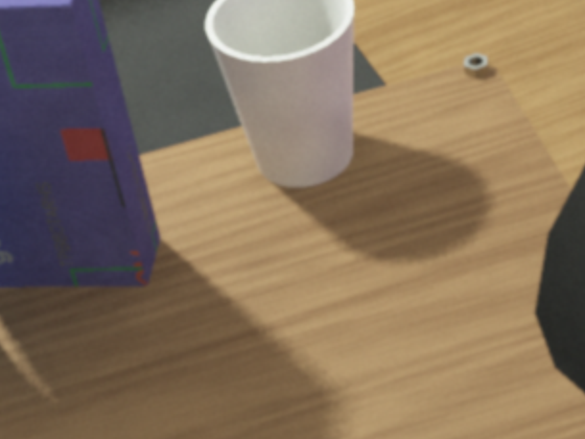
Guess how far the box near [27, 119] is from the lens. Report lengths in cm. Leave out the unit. 88.5
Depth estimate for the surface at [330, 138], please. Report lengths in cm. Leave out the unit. 97.5
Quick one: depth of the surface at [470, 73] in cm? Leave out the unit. 104.3
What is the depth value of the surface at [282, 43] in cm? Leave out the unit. 100.1
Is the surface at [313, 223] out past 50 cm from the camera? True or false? true
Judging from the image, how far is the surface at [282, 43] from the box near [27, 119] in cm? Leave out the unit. 17.5
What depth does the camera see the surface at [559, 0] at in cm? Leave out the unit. 248.4
